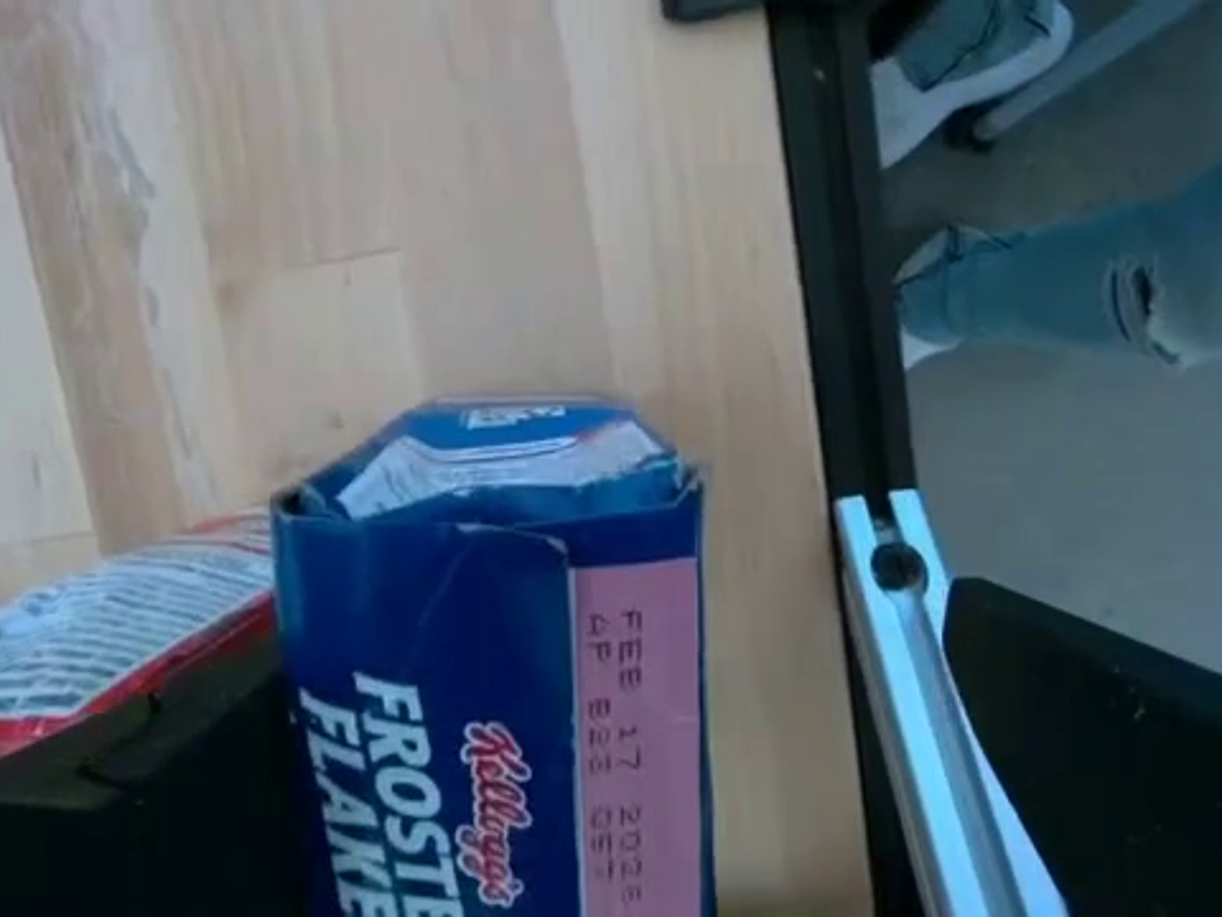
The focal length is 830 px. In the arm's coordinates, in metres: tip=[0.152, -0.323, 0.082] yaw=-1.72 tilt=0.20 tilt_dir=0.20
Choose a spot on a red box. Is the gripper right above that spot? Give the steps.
Red box: pixel (3, 668)
Where the gripper would land: (651, 489)
Offset right in the image ~ -0.090 m
Offset up in the image ~ -0.008 m
Image right, in the arm's axes = (cos(yaw), sin(yaw)) = (cos(-1.72), sin(-1.72)) = (-0.149, -0.989)
Image up, in the arm's axes = (-sin(yaw), cos(yaw)) = (0.989, -0.149)
Move = offset right * image right + offset up * image up = -0.090 * (-0.149, -0.989) + (-0.008) * (0.989, -0.149) = (0.005, 0.090) m
New position = tip + move = (0.152, -0.323) + (0.005, 0.090) = (0.157, -0.233) m
Length of the move = sqrt(0.005**2 + 0.090**2) = 0.090 m
Lined up (within 0.02 m)? 0.090 >= 0.02, so no
